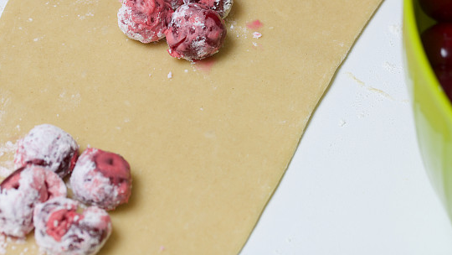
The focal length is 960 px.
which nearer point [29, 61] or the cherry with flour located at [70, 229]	the cherry with flour located at [70, 229]
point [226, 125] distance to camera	13 inches
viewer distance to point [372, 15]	14 inches
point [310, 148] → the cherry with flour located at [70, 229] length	3 inches
